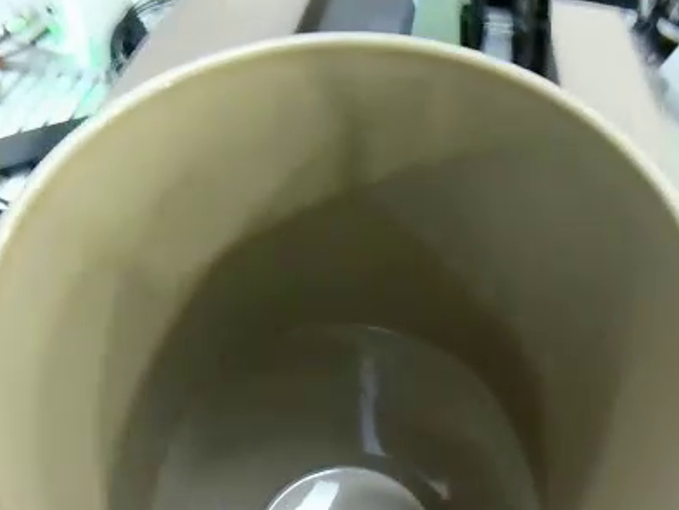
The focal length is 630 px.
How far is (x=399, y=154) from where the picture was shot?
0.112 m

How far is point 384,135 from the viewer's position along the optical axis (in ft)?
0.362

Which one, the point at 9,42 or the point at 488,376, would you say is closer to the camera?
the point at 488,376

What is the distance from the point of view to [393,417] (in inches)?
5.73

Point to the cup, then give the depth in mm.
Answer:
(348, 386), 147 mm

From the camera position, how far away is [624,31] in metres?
0.808

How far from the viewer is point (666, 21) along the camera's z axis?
2612 mm

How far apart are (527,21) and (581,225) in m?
0.129

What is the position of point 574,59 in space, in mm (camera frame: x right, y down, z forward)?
(290, -248, 720)

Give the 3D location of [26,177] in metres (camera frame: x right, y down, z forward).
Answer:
(-0.369, -0.099, 0.678)

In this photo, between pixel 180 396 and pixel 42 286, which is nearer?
pixel 42 286

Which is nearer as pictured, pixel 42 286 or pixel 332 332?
pixel 42 286

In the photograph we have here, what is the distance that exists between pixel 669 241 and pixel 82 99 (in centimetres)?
82.4

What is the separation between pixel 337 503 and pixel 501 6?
0.162 metres

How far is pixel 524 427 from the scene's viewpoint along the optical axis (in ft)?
0.418

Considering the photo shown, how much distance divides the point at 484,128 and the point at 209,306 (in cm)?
6.4

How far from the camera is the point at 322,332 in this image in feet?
0.475

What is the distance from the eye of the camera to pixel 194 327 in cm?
12.4
